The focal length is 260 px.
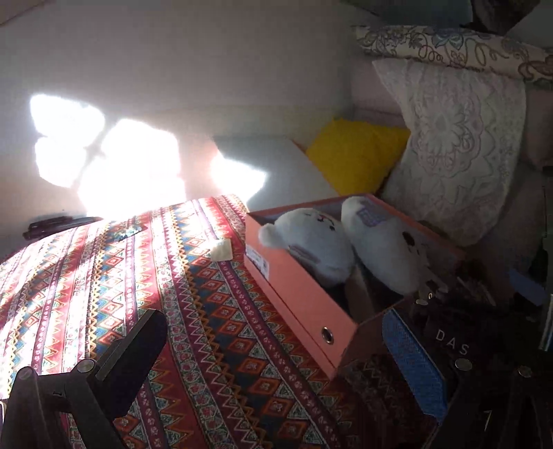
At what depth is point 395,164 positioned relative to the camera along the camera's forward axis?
752mm

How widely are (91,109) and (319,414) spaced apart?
0.906 metres

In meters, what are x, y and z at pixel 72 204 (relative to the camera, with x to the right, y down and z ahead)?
(-0.680, -0.093, 0.664)

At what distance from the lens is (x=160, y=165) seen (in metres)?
0.770

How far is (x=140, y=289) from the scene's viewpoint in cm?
44.1

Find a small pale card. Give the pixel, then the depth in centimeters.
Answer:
(221, 249), 56.9 centimeters

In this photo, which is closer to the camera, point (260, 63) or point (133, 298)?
point (133, 298)

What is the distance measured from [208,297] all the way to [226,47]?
742 mm

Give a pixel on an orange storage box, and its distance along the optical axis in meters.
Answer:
(304, 301), 0.354 meters

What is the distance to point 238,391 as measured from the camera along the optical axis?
0.297 meters

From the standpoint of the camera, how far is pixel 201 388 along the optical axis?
11.53 inches

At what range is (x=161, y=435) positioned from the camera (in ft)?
0.732

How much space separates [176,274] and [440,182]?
0.725 m

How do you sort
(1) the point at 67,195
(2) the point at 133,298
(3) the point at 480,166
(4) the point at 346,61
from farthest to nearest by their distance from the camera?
(4) the point at 346,61 > (1) the point at 67,195 > (3) the point at 480,166 > (2) the point at 133,298

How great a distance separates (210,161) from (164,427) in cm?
78.8

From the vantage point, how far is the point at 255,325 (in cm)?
39.9

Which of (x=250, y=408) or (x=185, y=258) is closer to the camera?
(x=250, y=408)

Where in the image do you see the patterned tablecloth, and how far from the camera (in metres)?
[138, 294], 0.429 metres

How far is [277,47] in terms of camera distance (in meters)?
0.729

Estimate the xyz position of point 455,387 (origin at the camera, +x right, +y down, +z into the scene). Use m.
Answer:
(0.049, 0.042, 0.048)
